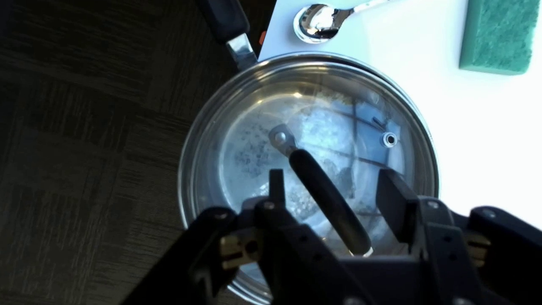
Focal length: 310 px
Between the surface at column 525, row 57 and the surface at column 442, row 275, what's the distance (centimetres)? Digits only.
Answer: 32.4
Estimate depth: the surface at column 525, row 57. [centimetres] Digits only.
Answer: 30.0
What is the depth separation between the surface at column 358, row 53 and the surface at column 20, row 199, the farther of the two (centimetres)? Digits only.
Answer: 53.5
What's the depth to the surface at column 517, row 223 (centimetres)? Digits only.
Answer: 11.0
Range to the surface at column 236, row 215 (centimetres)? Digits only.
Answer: 12.1
